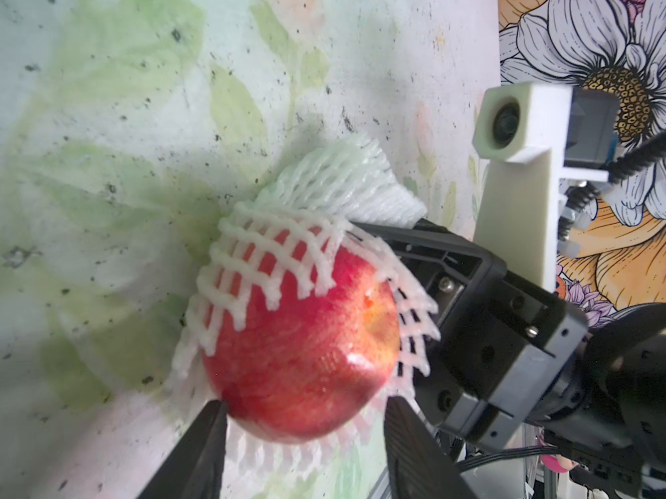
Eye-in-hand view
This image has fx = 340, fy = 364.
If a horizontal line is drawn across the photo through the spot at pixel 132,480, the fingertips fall above it.
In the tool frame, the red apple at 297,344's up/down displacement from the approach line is 20 mm up.
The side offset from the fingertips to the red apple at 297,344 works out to 4 mm to the left.
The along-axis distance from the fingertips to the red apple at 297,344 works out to 6 mm.
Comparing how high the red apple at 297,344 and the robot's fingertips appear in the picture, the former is higher.
